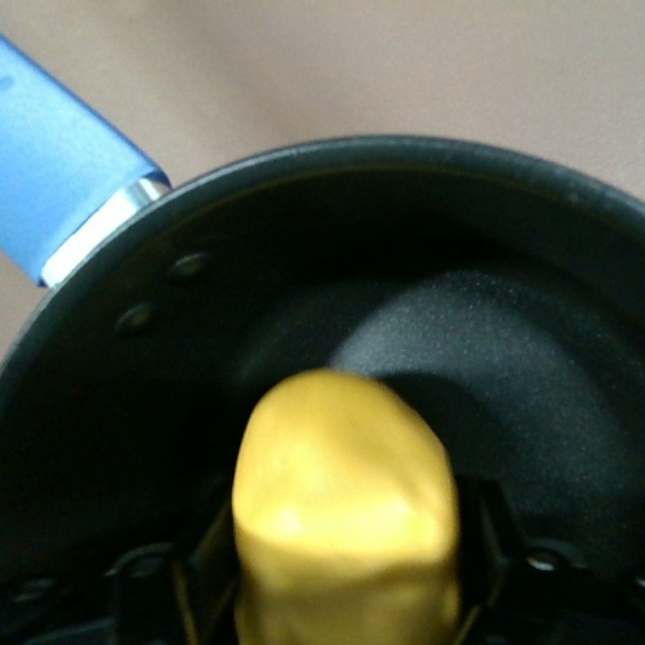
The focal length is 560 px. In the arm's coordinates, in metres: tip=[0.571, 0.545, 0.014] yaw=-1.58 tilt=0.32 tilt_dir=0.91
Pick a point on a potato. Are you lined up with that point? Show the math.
Potato: at (343, 508)
Where the gripper would land: (359, 504)
Error right in the picture ~ 0.011 m (measured parallel to the ground, though from here the point appears left of the landing spot)
Error up in the picture ~ 0.012 m
Picture right, in the arm's axes = (cos(yaw), sin(yaw)) = (cos(-1.58), sin(-1.58)) = (-0.009, -1.000)
Picture up, in the arm's axes = (-sin(yaw), cos(yaw)) = (1.000, -0.009)
Move = error right * picture right + error up * picture up = 0.011 * (-0.009, -1.000) + 0.012 * (1.000, -0.009) = (0.012, -0.011) m
Goal = tip + move = (0.571, 0.545) + (0.012, -0.011) = (0.583, 0.534) m
Distance to move = sqrt(0.012**2 + (-0.011)**2) = 0.016 m
Lined up (within 0.02 m)? 0.016 < 0.02, so yes
